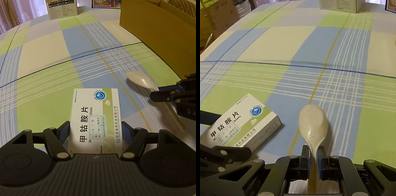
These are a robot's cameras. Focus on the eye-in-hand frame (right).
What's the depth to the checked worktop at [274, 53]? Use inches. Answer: It's roughly 13.7in from the lens.
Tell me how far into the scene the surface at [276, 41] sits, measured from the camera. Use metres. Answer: Somewhere near 0.384m.
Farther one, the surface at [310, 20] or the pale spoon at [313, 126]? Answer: The surface at [310, 20] is deeper.
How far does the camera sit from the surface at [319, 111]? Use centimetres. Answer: It's about 16.6cm away.
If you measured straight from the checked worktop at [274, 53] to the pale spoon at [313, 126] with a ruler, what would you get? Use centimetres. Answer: About 24.4cm, straight-line.
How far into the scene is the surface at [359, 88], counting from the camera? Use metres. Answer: That's 0.236m.
